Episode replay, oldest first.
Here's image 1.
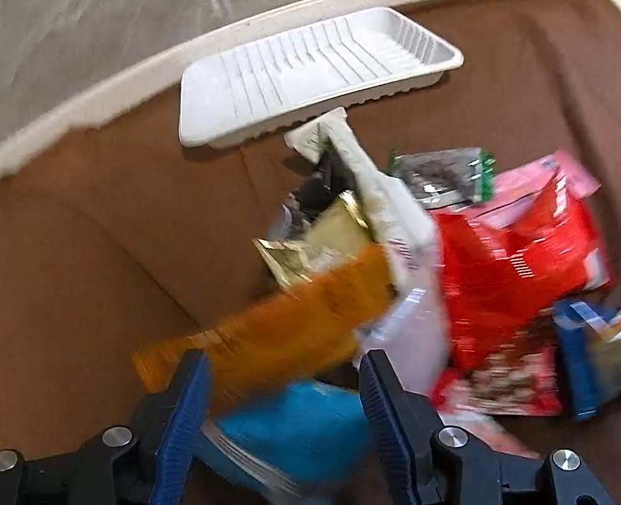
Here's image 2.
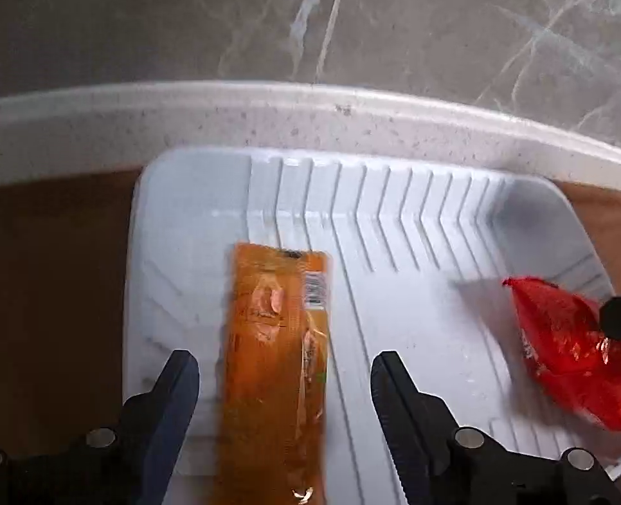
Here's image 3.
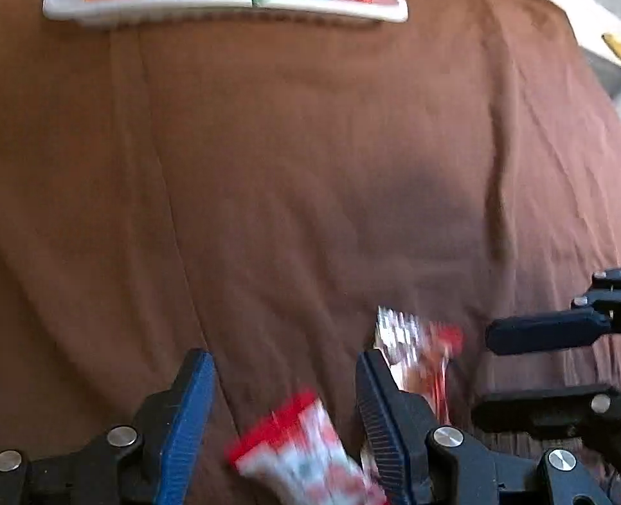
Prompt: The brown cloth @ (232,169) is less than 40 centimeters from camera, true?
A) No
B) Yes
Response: B

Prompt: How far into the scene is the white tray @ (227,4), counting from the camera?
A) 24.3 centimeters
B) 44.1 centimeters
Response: A

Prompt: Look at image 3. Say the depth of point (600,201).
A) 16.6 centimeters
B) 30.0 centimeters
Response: B

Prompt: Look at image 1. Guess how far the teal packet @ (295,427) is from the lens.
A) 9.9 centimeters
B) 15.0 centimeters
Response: B

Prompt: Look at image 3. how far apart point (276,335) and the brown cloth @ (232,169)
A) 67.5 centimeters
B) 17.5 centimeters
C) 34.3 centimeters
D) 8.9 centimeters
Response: D

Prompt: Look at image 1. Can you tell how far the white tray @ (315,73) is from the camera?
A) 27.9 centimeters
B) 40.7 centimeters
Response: B

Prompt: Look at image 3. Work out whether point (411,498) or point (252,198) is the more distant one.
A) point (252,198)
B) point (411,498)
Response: A

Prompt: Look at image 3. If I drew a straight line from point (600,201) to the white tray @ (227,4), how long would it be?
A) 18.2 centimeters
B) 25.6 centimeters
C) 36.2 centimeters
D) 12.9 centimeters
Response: C

